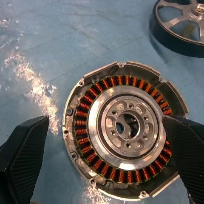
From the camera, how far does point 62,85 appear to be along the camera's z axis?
14.8 centimetres

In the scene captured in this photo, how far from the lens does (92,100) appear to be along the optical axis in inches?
5.26

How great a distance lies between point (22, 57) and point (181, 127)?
5.36 inches

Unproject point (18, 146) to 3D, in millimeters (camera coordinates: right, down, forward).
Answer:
(-33, 17, 62)

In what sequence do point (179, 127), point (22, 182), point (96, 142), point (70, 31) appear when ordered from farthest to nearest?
1. point (70, 31)
2. point (96, 142)
3. point (179, 127)
4. point (22, 182)

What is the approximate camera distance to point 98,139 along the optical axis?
12.5cm

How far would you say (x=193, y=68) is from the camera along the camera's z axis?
0.663ft

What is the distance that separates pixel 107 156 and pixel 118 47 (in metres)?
0.112

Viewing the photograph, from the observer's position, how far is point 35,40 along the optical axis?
152 mm

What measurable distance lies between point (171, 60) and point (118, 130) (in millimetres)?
111

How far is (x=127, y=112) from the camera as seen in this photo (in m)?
0.137

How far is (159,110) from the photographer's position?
0.141 m

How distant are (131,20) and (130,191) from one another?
175 millimetres

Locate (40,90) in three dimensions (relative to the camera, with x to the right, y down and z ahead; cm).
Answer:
(-5.4, -1.0, 14.1)

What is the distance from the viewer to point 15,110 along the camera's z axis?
0.428 ft

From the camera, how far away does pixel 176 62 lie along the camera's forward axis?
197mm

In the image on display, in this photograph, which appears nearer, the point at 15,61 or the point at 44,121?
the point at 44,121

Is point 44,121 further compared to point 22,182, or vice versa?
point 44,121

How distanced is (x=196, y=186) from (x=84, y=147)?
0.073 m

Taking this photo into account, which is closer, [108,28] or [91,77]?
[91,77]

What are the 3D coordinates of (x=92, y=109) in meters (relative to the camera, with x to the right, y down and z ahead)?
(-0.008, 0.006, 0.131)

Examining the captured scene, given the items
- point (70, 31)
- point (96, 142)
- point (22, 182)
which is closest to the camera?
point (22, 182)

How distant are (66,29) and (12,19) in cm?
5.2
